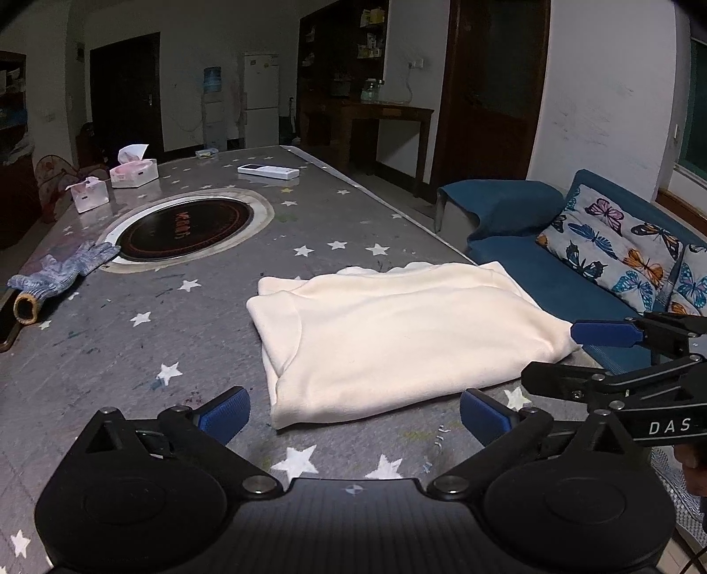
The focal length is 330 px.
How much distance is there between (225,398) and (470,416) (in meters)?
0.102

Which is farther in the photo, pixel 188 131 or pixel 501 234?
pixel 188 131

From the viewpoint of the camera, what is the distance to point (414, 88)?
2.236m

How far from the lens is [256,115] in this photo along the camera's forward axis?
3728 millimetres

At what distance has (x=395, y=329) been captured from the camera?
0.835ft

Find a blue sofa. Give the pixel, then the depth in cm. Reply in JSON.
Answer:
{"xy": [553, 274], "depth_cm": 104.1}

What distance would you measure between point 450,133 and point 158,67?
404.0 cm

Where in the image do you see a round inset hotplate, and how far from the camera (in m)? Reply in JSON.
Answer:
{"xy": [186, 224], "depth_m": 0.464}

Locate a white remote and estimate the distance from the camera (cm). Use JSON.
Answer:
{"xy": [267, 171], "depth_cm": 64.9}

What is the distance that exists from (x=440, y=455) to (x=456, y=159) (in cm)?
251.6

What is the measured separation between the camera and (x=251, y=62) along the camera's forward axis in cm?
322.5

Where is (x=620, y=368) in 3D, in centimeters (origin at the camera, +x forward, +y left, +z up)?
(68.5, -74.0, -16.3)

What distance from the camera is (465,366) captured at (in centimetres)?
22.7

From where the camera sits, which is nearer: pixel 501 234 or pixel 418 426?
pixel 418 426

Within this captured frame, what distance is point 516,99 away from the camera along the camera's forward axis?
62.61 inches

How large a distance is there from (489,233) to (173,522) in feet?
4.235

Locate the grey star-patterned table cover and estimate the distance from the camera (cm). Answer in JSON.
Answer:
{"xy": [177, 336], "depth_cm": 26.4}

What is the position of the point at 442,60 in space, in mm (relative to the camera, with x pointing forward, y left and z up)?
(1857, -650, 1864)

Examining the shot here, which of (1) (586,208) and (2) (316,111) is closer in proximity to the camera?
(1) (586,208)

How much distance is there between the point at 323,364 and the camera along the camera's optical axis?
214 millimetres

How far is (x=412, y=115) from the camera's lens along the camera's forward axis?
2127 millimetres

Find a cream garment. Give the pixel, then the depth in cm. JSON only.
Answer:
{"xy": [397, 336], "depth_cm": 24.8}
